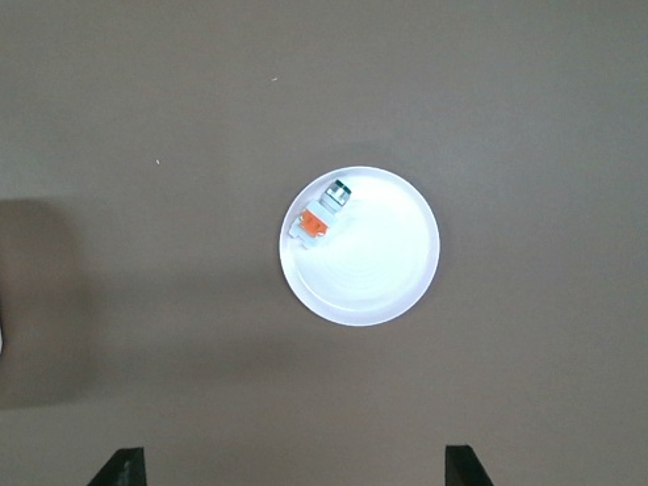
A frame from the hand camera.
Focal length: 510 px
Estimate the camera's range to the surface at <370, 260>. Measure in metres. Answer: about 0.604 m
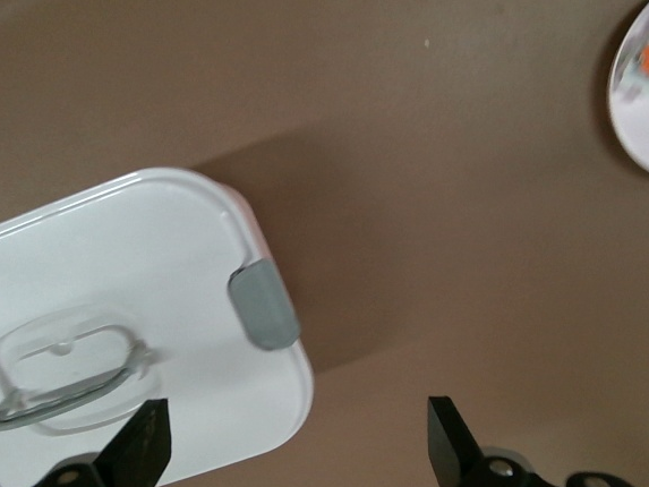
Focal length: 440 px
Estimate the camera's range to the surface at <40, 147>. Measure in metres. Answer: about 0.442 m
